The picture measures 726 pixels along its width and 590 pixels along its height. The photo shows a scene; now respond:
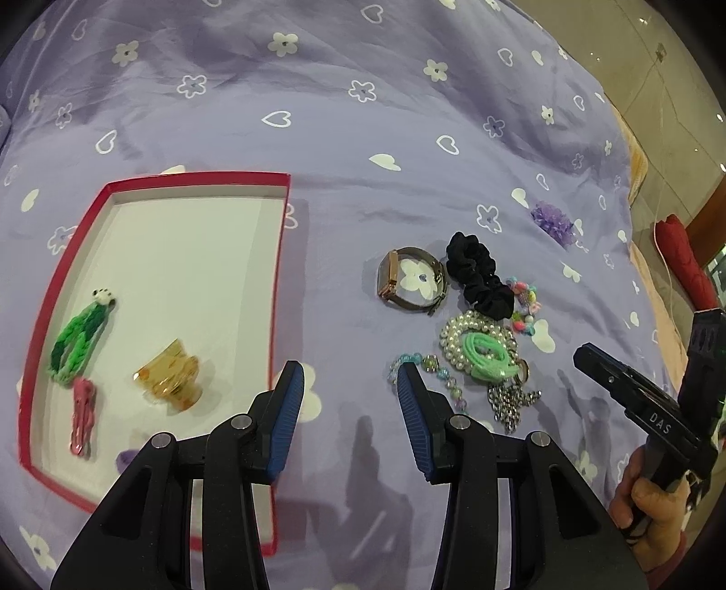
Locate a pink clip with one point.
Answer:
[83,415]

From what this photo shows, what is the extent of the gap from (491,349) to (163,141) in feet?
1.343

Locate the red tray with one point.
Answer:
[279, 254]

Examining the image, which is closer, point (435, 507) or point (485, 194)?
point (435, 507)

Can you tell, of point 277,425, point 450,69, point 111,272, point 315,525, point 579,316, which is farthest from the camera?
point 450,69

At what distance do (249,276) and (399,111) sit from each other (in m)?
0.333

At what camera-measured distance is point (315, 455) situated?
15.0 cm

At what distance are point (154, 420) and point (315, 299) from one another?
0.483 ft

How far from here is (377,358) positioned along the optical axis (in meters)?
0.194

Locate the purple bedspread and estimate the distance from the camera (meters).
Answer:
[363, 136], 0.307 meters

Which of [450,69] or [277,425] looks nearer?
[277,425]

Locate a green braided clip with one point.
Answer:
(80, 338)

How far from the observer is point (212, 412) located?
15.2 cm

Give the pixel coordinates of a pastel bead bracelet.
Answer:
(429, 366)

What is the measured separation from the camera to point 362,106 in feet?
1.082

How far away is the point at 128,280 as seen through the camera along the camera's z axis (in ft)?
0.594

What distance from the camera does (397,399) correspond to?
18.0 centimetres

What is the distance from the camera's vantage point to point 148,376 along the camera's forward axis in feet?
0.434

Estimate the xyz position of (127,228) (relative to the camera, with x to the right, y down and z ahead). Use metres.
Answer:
(-0.217, -0.069, 0.204)

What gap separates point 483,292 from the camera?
213 mm

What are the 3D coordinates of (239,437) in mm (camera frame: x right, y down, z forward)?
(-33, 42, 72)

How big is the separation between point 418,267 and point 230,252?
0.162 m
